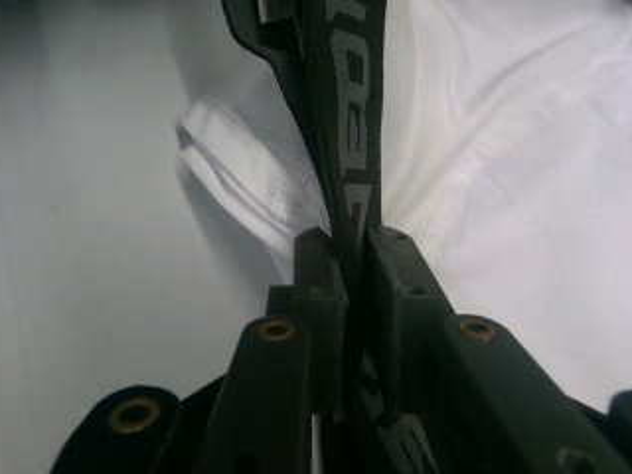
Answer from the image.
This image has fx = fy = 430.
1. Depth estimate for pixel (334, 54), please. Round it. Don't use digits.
eight centimetres
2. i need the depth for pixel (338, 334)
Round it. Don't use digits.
eight centimetres
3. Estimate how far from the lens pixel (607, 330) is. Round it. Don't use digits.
thirteen centimetres
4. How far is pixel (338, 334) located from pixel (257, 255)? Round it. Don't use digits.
six centimetres
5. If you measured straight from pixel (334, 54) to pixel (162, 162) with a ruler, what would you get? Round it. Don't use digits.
eight centimetres
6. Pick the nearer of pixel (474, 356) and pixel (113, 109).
pixel (474, 356)
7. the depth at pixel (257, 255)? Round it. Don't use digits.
thirteen centimetres
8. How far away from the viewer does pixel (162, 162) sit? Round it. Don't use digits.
fourteen centimetres
